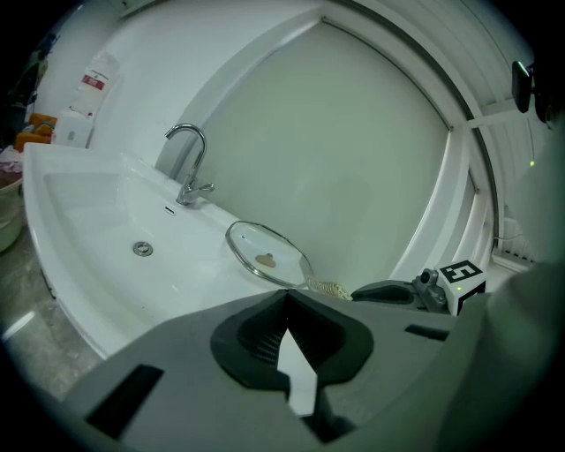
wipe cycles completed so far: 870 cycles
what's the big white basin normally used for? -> washing things
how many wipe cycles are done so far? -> 870 wipe cycles have been completed so far.
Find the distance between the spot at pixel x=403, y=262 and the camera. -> 81.1cm
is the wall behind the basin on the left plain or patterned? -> plain
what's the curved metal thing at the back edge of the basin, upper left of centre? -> a chrome faucet
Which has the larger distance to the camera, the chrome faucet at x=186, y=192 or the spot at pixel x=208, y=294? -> the chrome faucet at x=186, y=192
